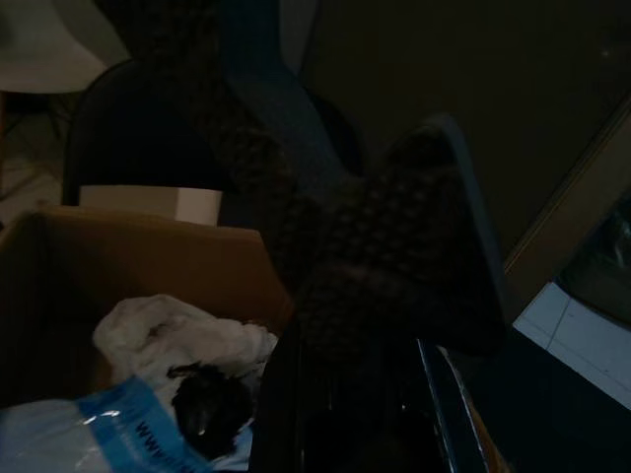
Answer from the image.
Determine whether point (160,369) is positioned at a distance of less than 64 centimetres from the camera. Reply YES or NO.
YES.
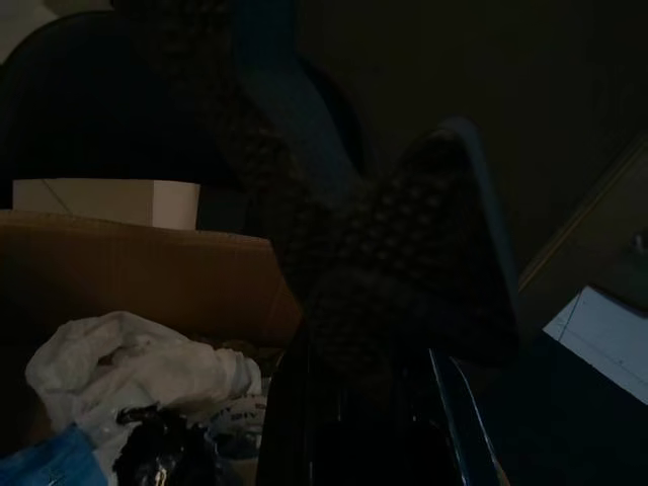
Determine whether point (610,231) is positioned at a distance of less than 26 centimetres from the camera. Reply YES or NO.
NO.
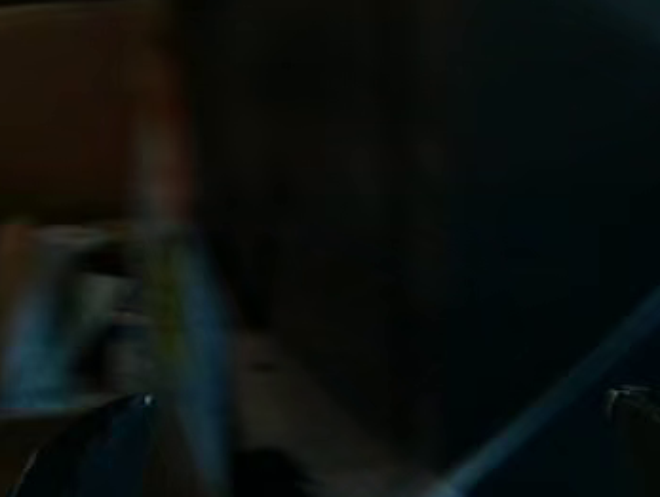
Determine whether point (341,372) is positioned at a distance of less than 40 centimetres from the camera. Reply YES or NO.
NO.
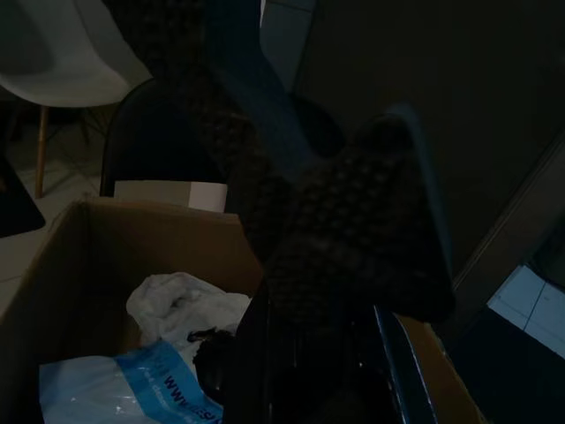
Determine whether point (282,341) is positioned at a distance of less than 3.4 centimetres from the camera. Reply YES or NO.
NO.
